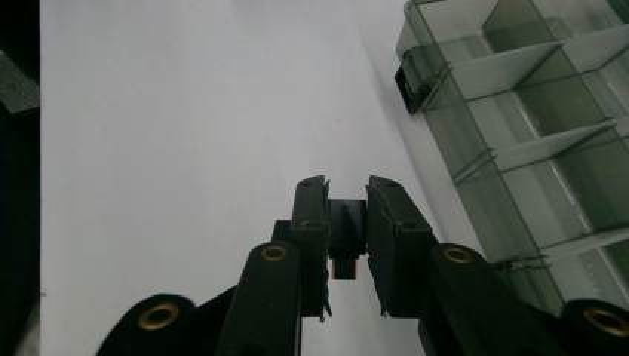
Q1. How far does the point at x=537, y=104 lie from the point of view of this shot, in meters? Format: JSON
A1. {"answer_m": 0.187}

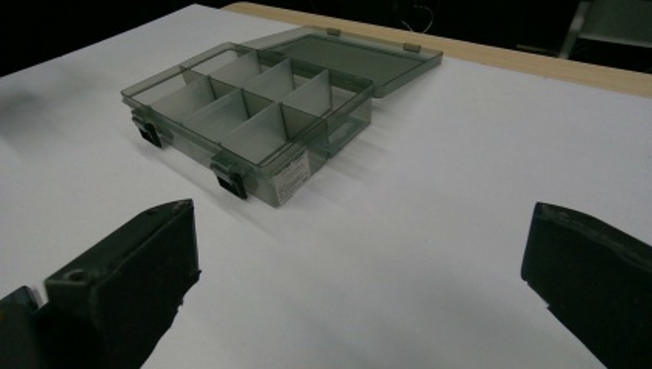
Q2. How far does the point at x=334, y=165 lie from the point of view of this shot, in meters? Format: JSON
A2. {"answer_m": 0.269}

